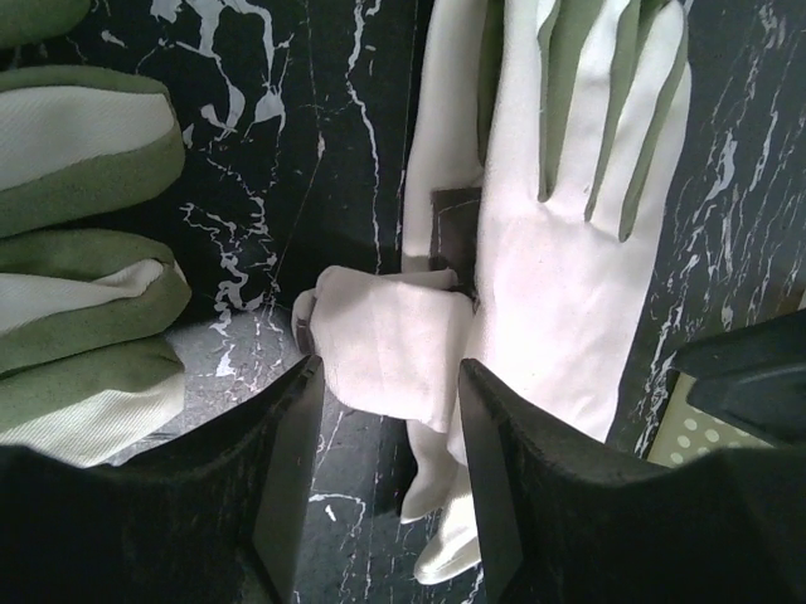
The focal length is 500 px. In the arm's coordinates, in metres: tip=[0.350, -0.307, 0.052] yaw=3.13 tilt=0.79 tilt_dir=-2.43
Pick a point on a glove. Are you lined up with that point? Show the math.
Glove: at (91, 139)
Going straight down, the gripper lands at: (359, 347)
Gap right in the image ≈ -0.064 m
Gap up in the image ≈ 0.068 m
Image right, in the arm's axes = (cos(yaw), sin(yaw)) = (cos(3.13), sin(3.13)) = (-1.000, 0.012)
Image up, in the arm's axes = (-sin(yaw), cos(yaw)) = (-0.012, -1.000)
Move = gap right × image right + gap up × image up = -0.064 × (-1.000, 0.012) + 0.068 × (-0.012, -1.000) = (0.063, -0.069) m
Goal = tip + move = (0.350, -0.307) + (0.063, -0.069) = (0.413, -0.376) m
Length of the move = √(0.063² + (-0.069)²) = 0.093 m
Lined up (within 0.02 m)? 0.093 ≥ 0.02, so no
